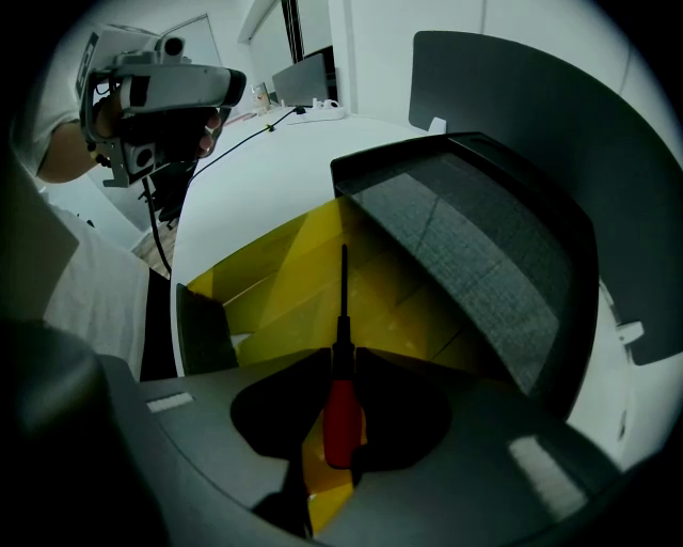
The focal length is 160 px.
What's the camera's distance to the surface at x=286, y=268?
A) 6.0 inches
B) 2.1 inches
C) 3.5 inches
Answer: A
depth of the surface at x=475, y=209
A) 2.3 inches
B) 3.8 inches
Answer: B
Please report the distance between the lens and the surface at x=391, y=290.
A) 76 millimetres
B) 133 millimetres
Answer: B
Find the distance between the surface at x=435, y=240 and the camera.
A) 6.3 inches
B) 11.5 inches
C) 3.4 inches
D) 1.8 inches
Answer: C
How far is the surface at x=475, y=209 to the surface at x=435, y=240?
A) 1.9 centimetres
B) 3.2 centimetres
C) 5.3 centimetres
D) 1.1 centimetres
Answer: C
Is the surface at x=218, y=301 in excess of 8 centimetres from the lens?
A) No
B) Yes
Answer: B
